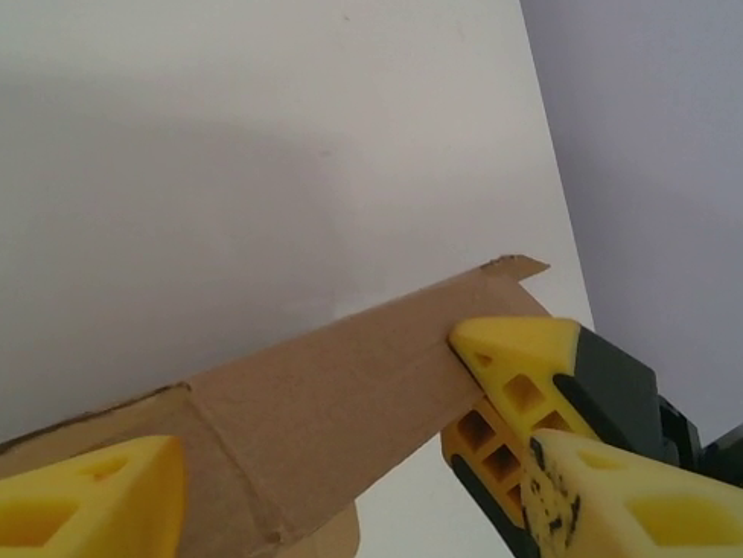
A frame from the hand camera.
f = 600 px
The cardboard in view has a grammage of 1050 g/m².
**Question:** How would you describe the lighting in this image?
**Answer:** Dim and soft, with faint shadows

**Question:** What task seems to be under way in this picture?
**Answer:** Handling or folding a cardboard box flap

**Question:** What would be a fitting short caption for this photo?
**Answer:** Yellow grippers at a cardboard flap

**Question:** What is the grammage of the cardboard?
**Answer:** The cardboard's grammage is 1050 g/m².

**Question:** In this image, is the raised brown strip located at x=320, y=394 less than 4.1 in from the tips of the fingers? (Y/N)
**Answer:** Y

